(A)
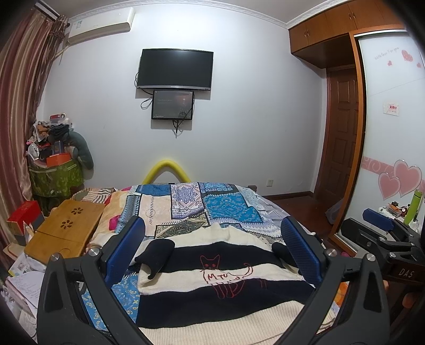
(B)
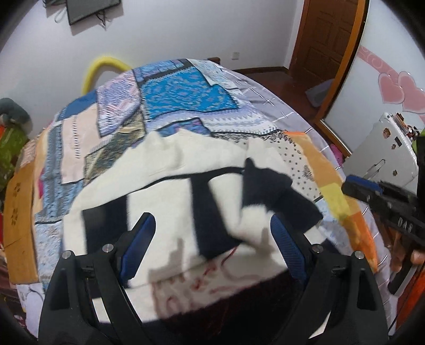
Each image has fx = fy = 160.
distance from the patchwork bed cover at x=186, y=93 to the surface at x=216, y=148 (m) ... 0.30
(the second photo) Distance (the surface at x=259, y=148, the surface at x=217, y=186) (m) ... 0.14
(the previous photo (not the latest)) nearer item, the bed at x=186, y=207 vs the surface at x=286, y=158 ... bed at x=186, y=207
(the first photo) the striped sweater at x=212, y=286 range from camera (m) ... 0.28
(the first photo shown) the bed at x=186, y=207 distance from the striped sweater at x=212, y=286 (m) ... 0.56
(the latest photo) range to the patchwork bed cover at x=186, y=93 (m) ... 0.48
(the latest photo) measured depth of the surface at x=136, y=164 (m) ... 0.25
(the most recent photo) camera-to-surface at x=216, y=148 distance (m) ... 0.29
